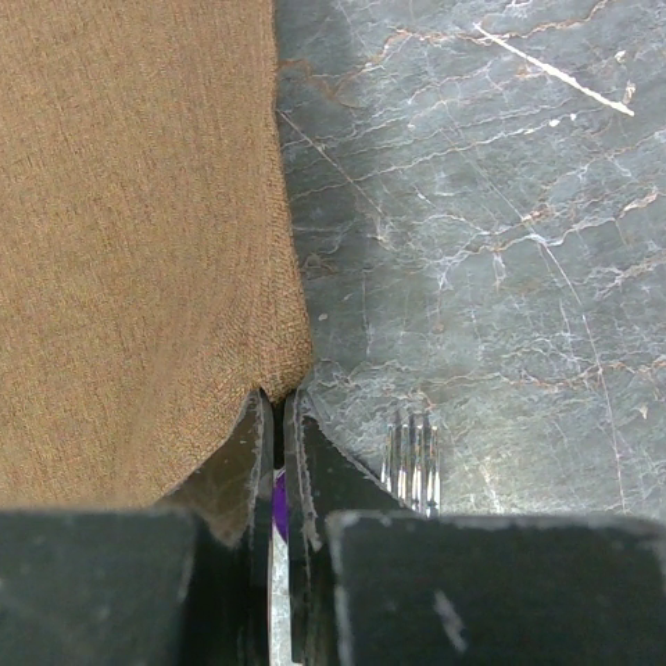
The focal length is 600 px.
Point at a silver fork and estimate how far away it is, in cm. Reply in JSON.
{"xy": [411, 482], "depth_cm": 22.5}
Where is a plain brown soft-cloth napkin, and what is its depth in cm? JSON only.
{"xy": [3, 297], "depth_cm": 26.1}
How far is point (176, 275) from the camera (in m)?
0.25
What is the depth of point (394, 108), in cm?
23.8
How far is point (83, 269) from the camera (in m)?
0.26
